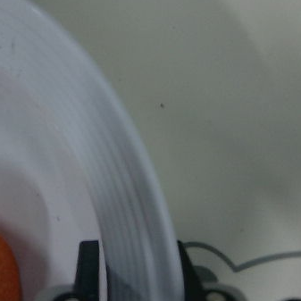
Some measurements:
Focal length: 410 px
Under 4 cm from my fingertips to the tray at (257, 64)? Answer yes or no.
no
